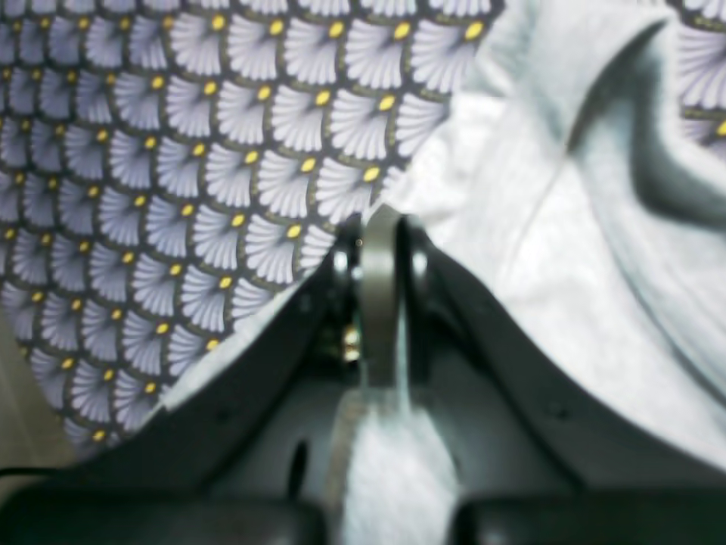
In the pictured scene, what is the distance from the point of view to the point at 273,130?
17.9 cm

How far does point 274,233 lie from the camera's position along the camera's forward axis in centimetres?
17.9

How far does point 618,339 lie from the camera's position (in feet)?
0.418

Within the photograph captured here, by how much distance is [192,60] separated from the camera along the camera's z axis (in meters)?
0.195

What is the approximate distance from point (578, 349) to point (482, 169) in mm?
69

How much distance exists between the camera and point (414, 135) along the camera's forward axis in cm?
15.6

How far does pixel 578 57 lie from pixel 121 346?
8.84 inches

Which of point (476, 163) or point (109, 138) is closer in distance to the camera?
point (476, 163)

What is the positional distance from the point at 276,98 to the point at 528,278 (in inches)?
5.00

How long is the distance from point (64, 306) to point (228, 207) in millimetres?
106

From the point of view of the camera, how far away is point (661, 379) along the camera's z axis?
122 millimetres

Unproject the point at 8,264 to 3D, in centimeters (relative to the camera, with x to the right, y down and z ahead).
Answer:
(-18.8, -0.4, 23.5)

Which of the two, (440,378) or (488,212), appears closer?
(440,378)

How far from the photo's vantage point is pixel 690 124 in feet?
0.398

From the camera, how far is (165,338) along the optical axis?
0.197 m

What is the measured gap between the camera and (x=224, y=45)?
0.619 ft

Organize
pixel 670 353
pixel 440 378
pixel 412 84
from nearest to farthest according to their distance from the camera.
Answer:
pixel 440 378 → pixel 670 353 → pixel 412 84

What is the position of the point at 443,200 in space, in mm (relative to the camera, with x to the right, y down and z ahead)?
(29, -26, 146)

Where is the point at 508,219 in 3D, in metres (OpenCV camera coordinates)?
(0.050, -0.018, 0.137)

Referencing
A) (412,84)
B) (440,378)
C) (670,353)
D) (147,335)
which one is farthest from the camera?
(147,335)

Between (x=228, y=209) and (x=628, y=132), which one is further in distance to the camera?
(x=228, y=209)

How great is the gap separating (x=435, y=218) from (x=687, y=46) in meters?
0.096

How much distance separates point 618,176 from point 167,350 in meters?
0.197
